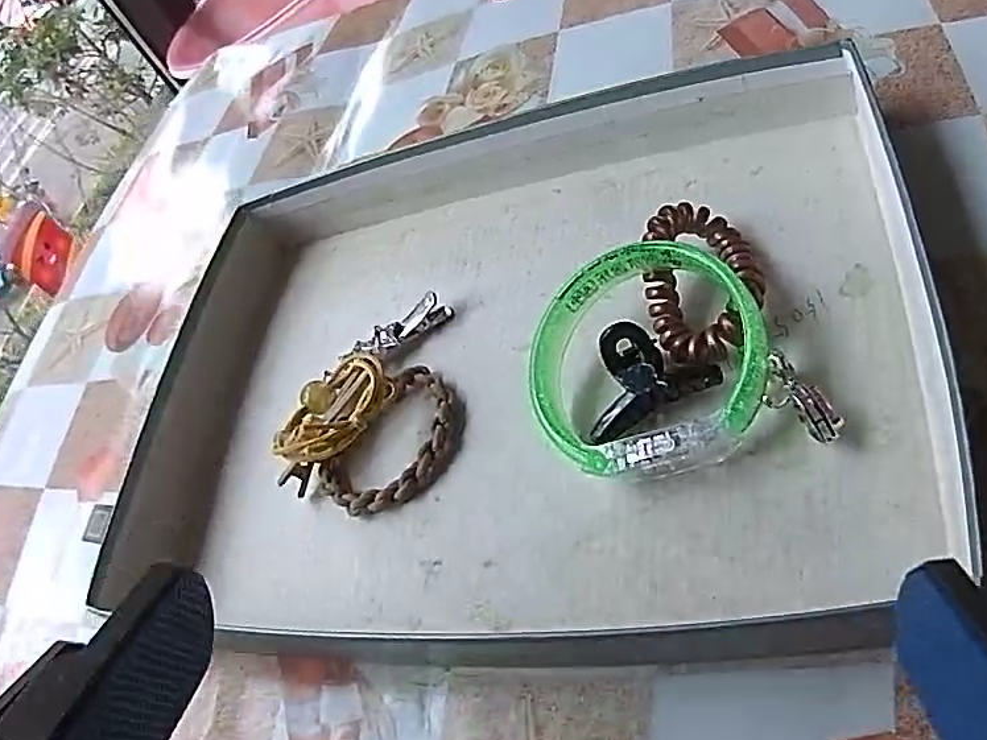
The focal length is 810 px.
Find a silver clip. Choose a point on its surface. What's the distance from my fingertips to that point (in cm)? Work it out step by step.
Where the fingertips would meet: pixel (558, 562), depth: about 12.9 cm
Silver clip: pixel (429, 315), depth: about 31.4 cm
Forward = object depth - fingertip depth = 31.4 - 12.9 = 18.5 cm
Right of the fingertips: about -4.9 cm
Down from the fingertips: about -4.5 cm
Straight-line distance = sqrt(forward^2 + right^2 + down^2) = sqrt(18.5^2 + (-4.9)^2 + (-4.5)^2) = 19.7 cm
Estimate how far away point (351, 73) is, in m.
0.49
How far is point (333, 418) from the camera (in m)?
0.29
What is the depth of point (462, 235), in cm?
34.5
